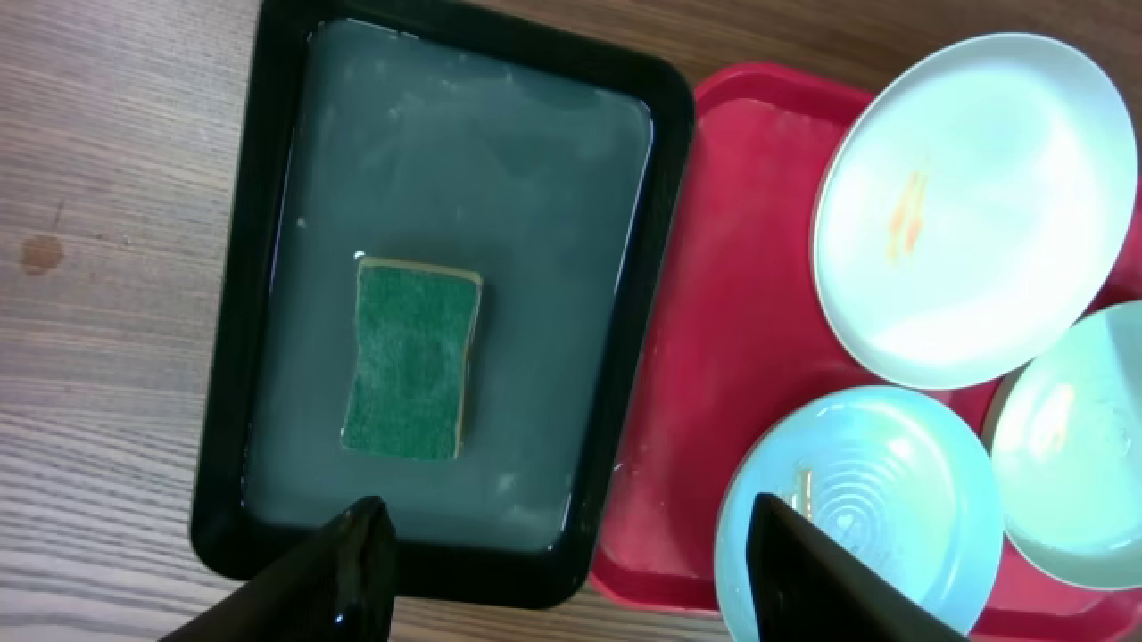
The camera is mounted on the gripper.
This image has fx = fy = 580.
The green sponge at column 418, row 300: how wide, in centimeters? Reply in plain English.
A grasp on the green sponge at column 418, row 300 requires a jaw opening of about 4.9 centimeters.
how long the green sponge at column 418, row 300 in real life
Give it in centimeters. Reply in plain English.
The estimate for the length of the green sponge at column 418, row 300 is 9.1 centimeters.
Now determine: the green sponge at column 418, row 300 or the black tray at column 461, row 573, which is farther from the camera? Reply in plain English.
Comparing the black tray at column 461, row 573 and the green sponge at column 418, row 300, the more distant object is the black tray.
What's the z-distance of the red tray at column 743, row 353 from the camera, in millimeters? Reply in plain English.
Relative to the camera, the red tray at column 743, row 353 sits at a depth of 326 millimeters.
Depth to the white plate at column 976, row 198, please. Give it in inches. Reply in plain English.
The depth of the white plate at column 976, row 198 is 12.6 inches.
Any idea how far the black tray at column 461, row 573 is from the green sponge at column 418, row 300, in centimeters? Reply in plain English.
In the real scene, the black tray at column 461, row 573 and the green sponge at column 418, row 300 are separated by 15.3 centimeters, point to point.
